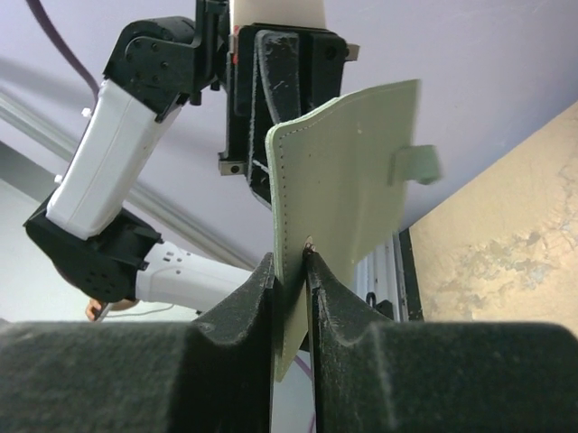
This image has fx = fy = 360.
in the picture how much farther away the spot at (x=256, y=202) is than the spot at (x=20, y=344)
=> 68.5cm.
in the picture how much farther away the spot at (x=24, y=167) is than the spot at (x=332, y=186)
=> 287.6cm.
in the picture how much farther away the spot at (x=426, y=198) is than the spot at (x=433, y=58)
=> 13.1cm.
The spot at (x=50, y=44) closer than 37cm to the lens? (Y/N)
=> N.
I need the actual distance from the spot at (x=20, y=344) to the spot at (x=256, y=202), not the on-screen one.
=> 68.9cm.
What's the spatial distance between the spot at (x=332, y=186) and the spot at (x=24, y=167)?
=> 374.5cm.
